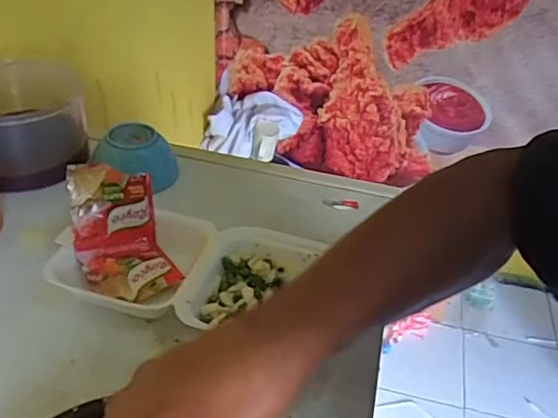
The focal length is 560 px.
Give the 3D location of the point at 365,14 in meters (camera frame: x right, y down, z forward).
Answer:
(0.228, -0.514, 1.481)

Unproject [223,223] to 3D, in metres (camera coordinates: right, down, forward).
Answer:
(-0.062, 0.016, 0.629)

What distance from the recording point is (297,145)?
1751mm

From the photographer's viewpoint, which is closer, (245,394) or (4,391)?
(245,394)

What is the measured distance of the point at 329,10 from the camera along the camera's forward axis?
1.51 metres

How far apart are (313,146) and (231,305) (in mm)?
1332

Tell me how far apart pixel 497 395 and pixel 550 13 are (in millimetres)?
1024

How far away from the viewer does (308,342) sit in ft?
0.87

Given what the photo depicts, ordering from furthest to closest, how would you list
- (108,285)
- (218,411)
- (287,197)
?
1. (287,197)
2. (108,285)
3. (218,411)

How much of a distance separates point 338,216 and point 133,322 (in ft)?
0.86

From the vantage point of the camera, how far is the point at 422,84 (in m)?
1.56

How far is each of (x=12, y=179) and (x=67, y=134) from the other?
0.349 feet

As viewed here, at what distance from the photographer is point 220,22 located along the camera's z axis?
1.53 meters

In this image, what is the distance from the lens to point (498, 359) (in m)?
1.62

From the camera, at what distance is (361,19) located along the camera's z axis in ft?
4.89

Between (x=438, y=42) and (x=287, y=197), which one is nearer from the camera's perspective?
(x=287, y=197)

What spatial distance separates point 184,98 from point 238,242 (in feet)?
3.31

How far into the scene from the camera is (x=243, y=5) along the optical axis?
1.52 meters

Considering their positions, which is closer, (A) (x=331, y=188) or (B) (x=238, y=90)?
(A) (x=331, y=188)

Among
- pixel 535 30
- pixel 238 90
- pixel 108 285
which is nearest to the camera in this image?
pixel 108 285

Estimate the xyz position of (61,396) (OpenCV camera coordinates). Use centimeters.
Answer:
(-16.7, 14.3, 43.0)

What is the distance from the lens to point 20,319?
472mm

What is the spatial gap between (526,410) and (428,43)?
102.4cm
